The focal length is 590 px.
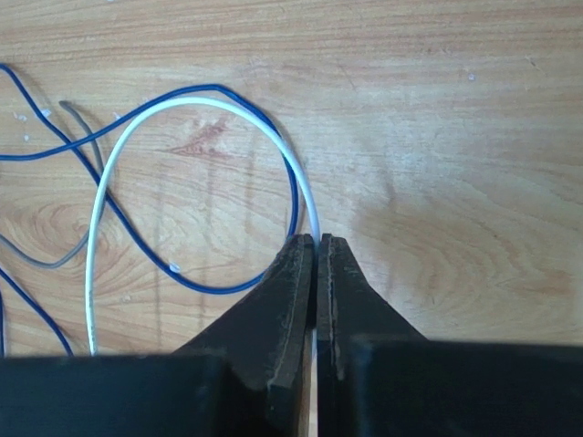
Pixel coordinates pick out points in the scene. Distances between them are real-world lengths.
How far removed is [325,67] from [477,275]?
0.070 metres

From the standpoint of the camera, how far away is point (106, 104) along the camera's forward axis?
0.670 feet

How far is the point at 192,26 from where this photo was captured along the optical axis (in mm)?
182

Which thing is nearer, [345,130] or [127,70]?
[345,130]

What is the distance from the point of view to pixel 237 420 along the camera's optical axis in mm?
46

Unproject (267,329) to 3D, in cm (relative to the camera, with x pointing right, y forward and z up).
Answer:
(-0.3, 8.8, -1.6)

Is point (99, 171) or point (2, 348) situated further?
point (2, 348)

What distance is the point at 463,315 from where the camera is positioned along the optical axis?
156mm

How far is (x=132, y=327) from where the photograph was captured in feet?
0.712

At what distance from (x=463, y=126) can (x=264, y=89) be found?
0.060 m

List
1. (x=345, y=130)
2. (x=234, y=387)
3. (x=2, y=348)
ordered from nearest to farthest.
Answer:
1. (x=234, y=387)
2. (x=345, y=130)
3. (x=2, y=348)

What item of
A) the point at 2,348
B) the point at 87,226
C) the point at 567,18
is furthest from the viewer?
the point at 2,348

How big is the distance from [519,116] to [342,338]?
8.5 cm

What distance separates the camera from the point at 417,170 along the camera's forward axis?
155 millimetres

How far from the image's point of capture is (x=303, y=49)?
165 millimetres

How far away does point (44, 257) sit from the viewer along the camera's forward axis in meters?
0.234

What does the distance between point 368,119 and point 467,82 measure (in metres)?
0.028

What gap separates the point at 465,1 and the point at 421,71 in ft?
0.066

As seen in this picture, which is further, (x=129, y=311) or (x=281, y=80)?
(x=129, y=311)

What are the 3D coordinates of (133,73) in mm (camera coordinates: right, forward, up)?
(-52, 196, 49)

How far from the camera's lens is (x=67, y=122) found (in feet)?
0.705

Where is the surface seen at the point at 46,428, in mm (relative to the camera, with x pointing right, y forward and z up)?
(-13, 33, -11)

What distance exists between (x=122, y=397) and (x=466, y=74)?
13.1cm
